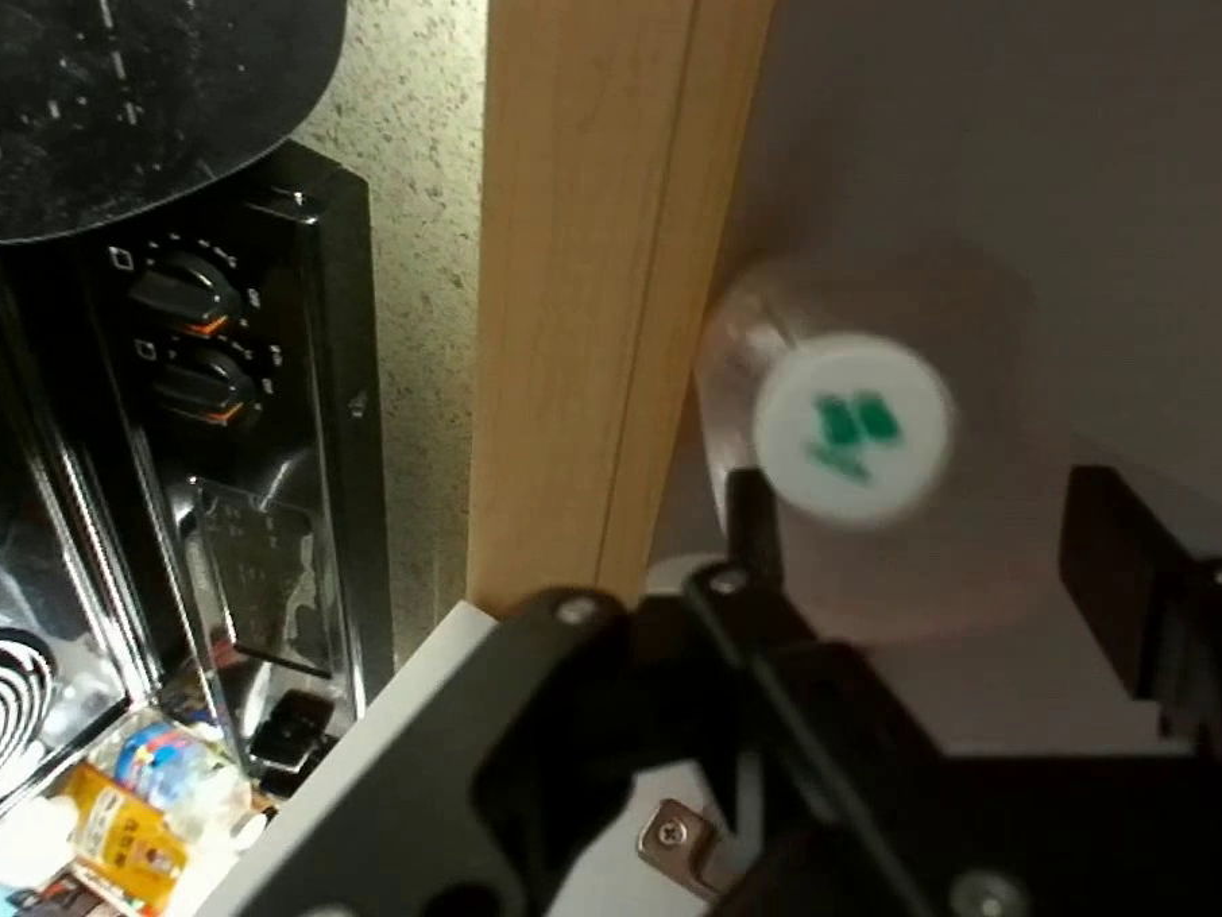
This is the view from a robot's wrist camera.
object length the bottle @ column 155, row 757: 7 inches.
